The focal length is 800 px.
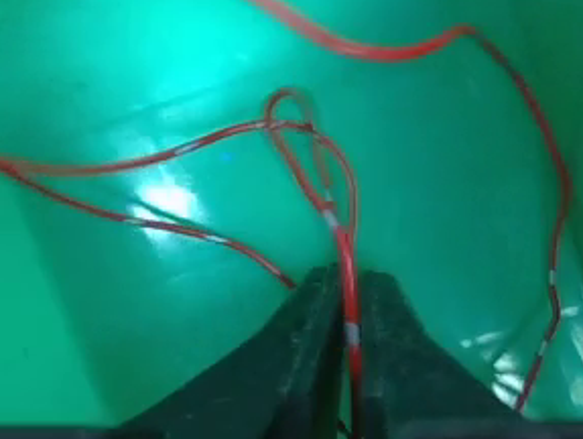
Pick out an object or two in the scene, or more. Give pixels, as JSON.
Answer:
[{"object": "red strand", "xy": [338, 47]}]

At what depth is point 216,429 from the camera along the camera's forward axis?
0.079 m

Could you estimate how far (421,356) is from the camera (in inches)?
3.86

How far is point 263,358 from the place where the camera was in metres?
0.100

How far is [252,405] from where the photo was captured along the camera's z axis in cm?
8.5

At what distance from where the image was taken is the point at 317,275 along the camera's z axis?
13.8cm

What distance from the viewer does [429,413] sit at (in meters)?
0.081
